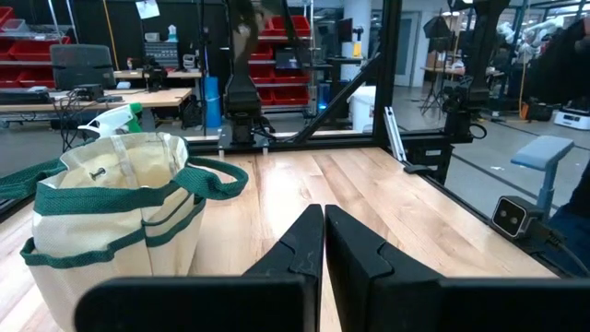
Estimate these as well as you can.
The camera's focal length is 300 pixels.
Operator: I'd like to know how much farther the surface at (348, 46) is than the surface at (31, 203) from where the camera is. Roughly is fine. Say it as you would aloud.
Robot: ten feet
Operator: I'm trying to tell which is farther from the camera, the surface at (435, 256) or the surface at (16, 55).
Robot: the surface at (16, 55)
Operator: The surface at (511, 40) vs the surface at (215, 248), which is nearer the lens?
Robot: the surface at (215, 248)
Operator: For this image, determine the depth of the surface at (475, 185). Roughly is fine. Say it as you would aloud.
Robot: seven feet
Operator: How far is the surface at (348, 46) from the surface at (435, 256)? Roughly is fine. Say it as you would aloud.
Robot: eleven feet
